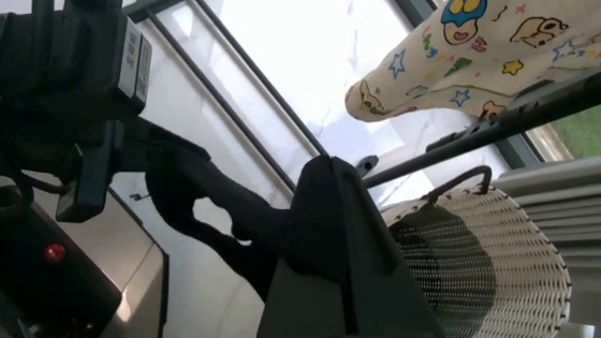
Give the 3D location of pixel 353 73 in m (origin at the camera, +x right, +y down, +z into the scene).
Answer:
(0.150, -0.272, 0.993)

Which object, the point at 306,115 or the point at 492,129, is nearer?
the point at 492,129

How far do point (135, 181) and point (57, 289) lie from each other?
0.290m

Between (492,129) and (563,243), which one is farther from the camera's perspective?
(563,243)

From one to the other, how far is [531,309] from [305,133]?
630 millimetres

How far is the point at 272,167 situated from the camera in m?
0.863

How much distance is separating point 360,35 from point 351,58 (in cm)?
8.5

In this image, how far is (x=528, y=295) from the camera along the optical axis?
2.359 ft

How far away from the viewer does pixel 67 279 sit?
0.530 metres

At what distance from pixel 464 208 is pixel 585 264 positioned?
2.216 ft

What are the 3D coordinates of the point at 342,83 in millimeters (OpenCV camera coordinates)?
(117, -239, 972)

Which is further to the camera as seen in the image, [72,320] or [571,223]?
[571,223]

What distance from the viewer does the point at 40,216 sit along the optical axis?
21.06 inches

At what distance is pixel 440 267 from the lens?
3.075ft

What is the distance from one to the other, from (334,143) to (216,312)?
501mm

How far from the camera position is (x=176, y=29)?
0.844m

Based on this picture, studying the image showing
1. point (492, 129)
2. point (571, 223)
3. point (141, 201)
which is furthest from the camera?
point (571, 223)

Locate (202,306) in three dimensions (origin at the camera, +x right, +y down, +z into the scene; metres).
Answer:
(-0.214, 0.298, 0.741)

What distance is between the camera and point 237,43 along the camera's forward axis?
0.896m

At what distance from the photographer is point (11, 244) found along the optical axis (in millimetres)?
510

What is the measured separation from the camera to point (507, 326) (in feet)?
2.302

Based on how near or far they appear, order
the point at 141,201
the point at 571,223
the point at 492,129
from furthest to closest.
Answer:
the point at 571,223
the point at 141,201
the point at 492,129

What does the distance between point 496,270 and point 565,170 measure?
18.54 inches
